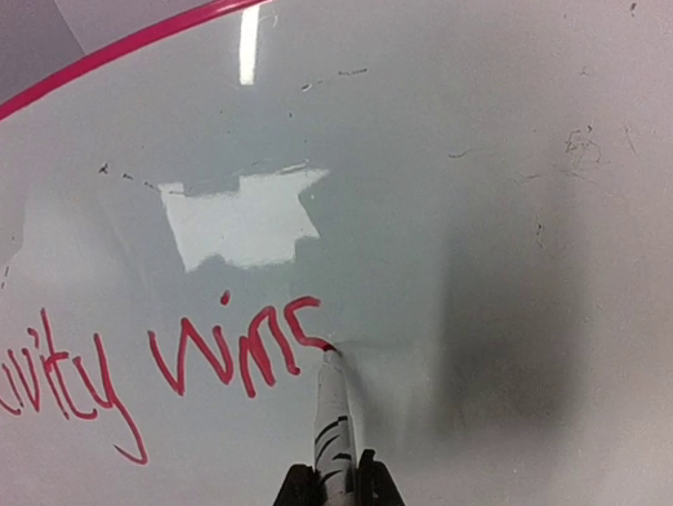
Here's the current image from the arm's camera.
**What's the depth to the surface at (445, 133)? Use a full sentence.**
The camera is separated from the surface at (445, 133) by 12.4 cm.

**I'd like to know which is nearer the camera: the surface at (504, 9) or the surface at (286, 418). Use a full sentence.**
Looking at the surface at (504, 9) and the surface at (286, 418), the camera sits closer to the surface at (504, 9).

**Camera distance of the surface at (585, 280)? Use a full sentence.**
Looking through the camera, the surface at (585, 280) is about 13.0 cm away.

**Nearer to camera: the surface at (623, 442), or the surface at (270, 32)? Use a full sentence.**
Looking at the surface at (623, 442) and the surface at (270, 32), the camera sits closer to the surface at (270, 32).

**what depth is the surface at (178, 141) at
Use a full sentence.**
The image puts the surface at (178, 141) at a depth of 13.1 cm.

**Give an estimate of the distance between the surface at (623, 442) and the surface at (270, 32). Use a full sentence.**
The surface at (623, 442) and the surface at (270, 32) sit about 19.8 cm from each other.

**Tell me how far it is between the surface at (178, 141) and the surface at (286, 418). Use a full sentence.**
From the surface at (178, 141) to the surface at (286, 418) it is 10.2 cm.

